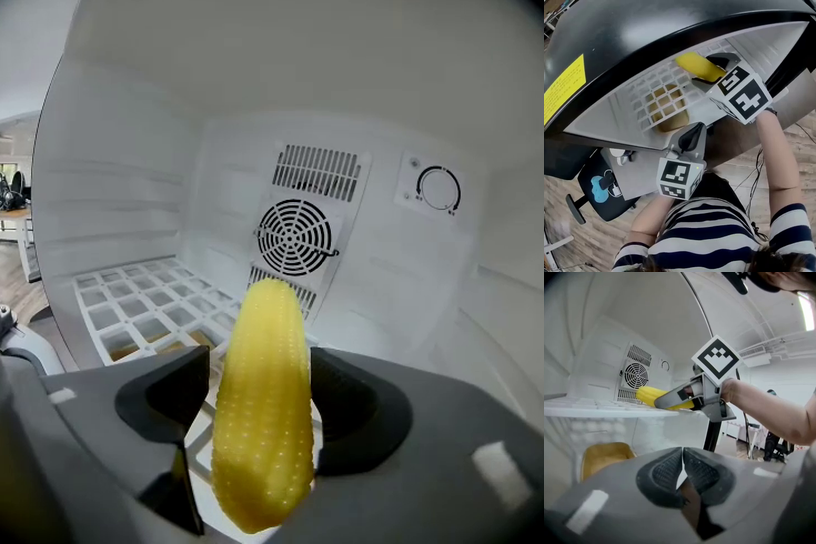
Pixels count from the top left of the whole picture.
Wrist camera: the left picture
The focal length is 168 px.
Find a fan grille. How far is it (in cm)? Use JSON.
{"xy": [294, 233], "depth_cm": 16.8}
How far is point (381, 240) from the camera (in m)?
0.138
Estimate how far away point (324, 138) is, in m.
0.143
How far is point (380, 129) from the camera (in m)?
0.115
